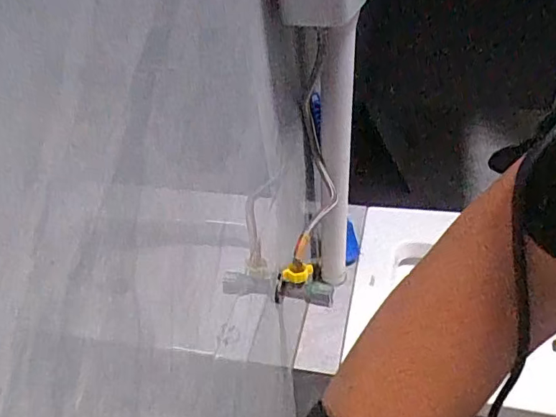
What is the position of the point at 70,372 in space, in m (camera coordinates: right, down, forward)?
(-0.111, 0.087, 0.275)

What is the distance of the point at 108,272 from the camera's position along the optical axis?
0.998ft

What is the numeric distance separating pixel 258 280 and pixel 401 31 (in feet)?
1.42

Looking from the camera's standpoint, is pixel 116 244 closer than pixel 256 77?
Yes

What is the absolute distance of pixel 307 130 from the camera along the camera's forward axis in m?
0.86

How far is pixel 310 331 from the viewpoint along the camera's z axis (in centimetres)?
94.9

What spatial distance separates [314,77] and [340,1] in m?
0.16

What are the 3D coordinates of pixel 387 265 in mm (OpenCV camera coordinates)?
(233, 121, 1095)

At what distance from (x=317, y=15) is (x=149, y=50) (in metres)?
0.26

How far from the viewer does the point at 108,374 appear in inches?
12.18

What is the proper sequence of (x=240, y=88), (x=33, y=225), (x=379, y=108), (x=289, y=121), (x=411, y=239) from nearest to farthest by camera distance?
(x=33, y=225)
(x=240, y=88)
(x=289, y=121)
(x=379, y=108)
(x=411, y=239)

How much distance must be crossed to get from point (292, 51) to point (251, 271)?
0.31 meters

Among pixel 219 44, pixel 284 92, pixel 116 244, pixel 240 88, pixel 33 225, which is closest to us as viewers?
pixel 33 225

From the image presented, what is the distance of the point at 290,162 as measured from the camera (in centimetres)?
90.2

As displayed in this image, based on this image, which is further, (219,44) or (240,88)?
(240,88)

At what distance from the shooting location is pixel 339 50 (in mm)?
737

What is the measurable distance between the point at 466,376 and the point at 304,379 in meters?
0.64

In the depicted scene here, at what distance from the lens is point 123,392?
33.2cm

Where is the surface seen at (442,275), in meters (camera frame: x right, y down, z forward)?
(0.091, 0.037, 0.284)

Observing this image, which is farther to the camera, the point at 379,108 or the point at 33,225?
the point at 379,108

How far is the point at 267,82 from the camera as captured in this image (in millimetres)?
651

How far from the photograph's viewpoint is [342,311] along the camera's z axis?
971mm

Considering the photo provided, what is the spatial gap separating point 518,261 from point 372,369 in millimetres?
98
